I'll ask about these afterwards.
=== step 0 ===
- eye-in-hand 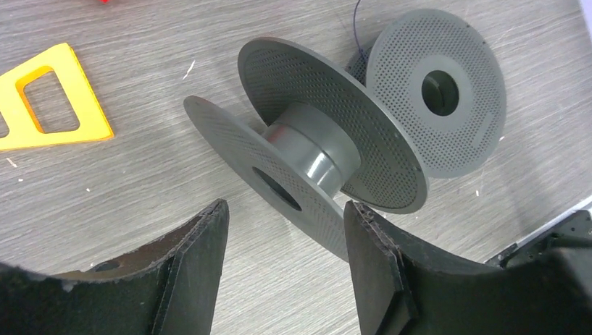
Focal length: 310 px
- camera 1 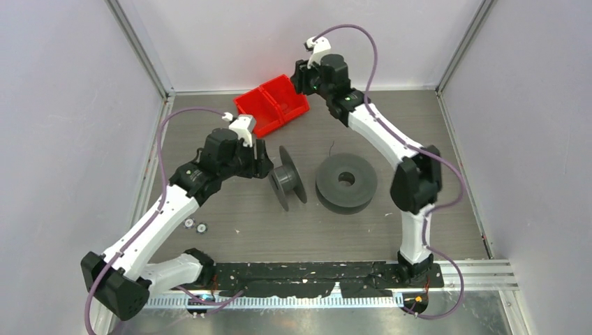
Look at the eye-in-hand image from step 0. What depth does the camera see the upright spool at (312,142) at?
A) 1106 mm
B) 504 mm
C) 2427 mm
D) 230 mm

D

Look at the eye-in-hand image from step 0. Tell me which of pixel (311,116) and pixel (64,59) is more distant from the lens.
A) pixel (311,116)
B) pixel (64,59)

B

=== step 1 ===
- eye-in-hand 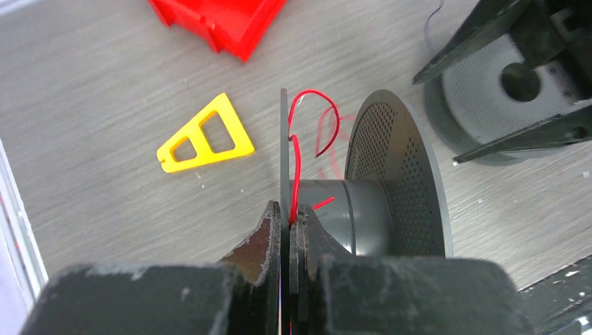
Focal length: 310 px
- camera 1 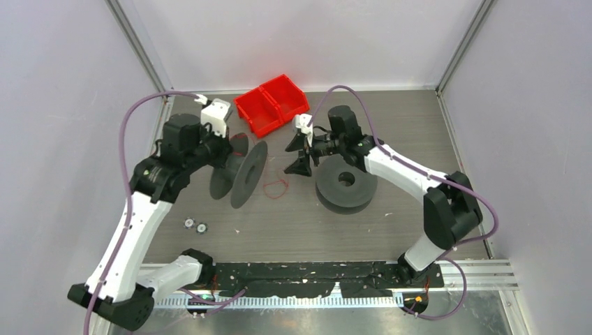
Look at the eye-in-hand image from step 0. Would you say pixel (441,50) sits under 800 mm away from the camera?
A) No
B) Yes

B

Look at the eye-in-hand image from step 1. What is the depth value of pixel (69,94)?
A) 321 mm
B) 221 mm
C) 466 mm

C

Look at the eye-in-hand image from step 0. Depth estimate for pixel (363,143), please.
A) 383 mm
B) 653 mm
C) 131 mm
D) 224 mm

D

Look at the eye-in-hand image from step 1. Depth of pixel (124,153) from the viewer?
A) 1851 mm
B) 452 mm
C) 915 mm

B

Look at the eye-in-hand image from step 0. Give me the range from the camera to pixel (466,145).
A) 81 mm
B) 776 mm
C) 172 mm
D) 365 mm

D

